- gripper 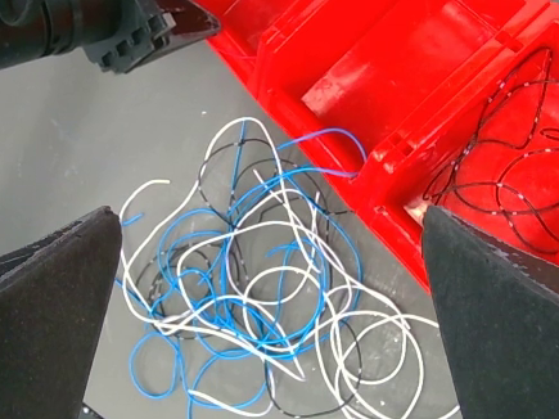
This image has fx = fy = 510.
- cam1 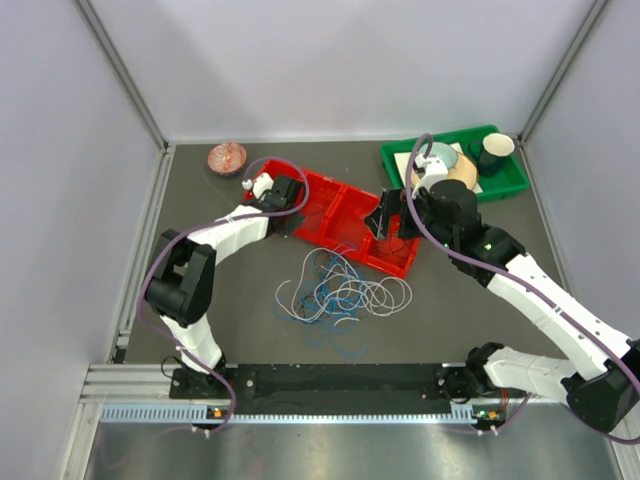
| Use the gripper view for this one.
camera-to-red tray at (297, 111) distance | 388 mm |
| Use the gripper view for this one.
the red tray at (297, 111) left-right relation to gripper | right |
